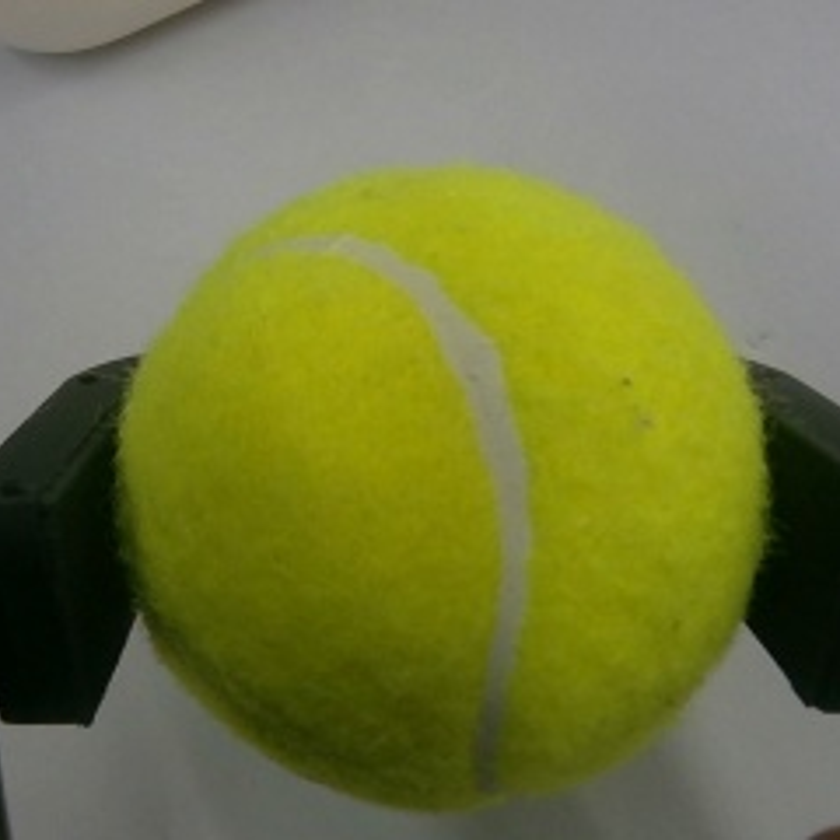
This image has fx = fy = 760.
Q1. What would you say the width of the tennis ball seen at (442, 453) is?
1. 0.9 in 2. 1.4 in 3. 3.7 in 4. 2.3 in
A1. 4.

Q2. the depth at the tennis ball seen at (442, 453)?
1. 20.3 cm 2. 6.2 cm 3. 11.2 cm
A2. 2.

